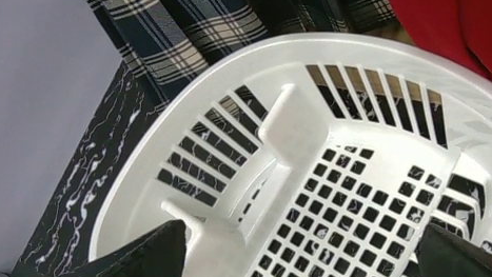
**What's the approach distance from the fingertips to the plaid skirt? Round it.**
30 cm

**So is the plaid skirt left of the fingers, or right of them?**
left

